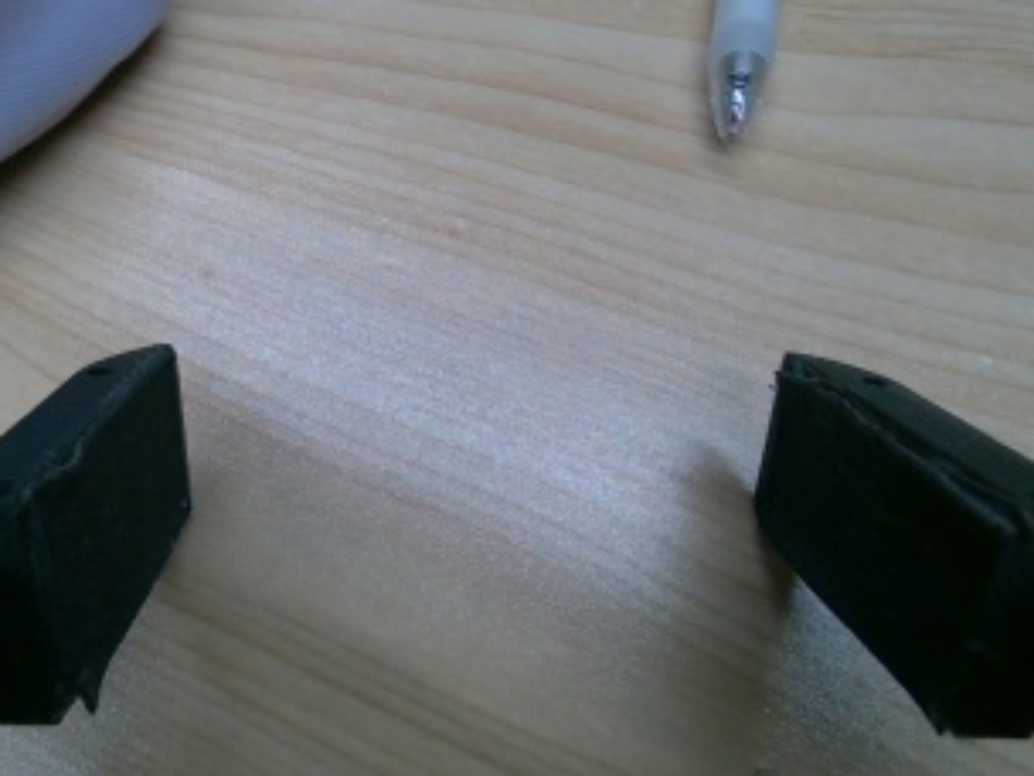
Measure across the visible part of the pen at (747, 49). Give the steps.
Real size ≈ 1.1 cm
Endpoints: (709, 45), (773, 53)
Apparent size = √((773 − 709)² + (53 − 45)²) = 64 px
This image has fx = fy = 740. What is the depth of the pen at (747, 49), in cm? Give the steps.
Distance = focal length × real size ÷ apparent size = 740 × 1.1 ÷ 64 = 12.7 cm
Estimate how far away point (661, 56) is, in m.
0.143
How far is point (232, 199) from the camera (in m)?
0.126
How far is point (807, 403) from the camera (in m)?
0.080
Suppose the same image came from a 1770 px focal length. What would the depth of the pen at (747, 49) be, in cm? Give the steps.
Distance = focal length × real size ÷ apparent size = 1770 × 1.1 ÷ 64 = 30.4 cm
